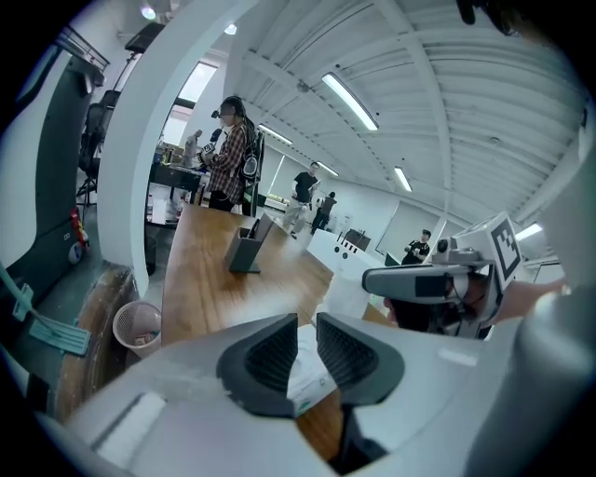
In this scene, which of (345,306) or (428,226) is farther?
(428,226)

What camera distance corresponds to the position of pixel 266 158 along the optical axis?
4.58 m

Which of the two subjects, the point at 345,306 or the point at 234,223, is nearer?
the point at 345,306

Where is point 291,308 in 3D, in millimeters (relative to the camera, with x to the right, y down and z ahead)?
(-25, 160, 316)

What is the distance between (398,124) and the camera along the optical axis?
161.7 cm

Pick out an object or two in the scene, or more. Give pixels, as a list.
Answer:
- pack (307,371)

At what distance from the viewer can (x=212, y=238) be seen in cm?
44.8

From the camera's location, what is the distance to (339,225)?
212.74 inches

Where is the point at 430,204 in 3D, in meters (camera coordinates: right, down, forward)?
(3.906, -1.133, 3.301)

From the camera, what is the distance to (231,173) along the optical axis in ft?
3.33

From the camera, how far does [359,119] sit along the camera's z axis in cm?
200.7

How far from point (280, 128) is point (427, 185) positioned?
171.16 inches

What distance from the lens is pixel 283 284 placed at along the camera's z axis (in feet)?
1.29

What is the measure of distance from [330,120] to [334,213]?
3637mm

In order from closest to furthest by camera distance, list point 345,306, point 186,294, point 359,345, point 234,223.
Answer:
point 359,345 → point 345,306 → point 186,294 → point 234,223

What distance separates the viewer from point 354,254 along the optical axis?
2087 millimetres

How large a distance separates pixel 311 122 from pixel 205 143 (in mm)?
3653

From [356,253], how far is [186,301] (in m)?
2.16
